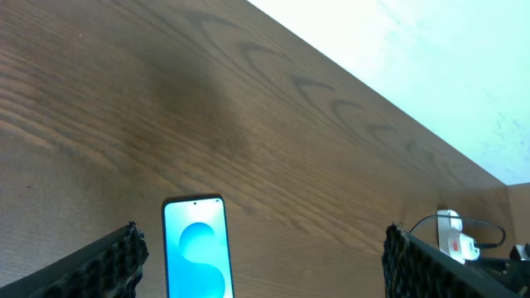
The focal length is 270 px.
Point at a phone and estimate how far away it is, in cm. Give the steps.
Location: (194, 214)
Endpoints: (165, 250), (228, 245)
Span in the image = √((228 - 165)² + (250 - 245)²) = 63 px
Actual span ≈ 7.3 cm
Depth = focal length × actual span / span in the image = 270 × 7.3 / 63 = 31.3 cm
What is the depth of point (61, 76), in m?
0.290
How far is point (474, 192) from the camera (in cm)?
75.1
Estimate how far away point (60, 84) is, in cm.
28.8
